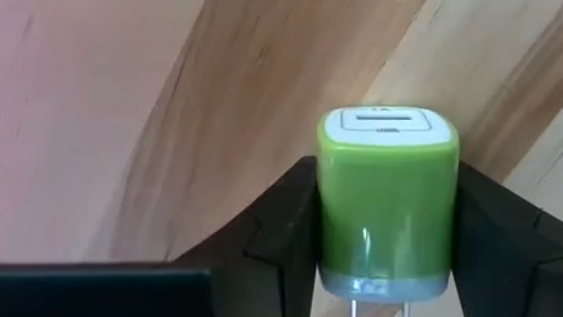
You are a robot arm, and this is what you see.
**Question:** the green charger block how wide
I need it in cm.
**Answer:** 2.7

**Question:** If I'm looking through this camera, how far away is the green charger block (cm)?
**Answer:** 8.2

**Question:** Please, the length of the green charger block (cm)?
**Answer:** 4.1

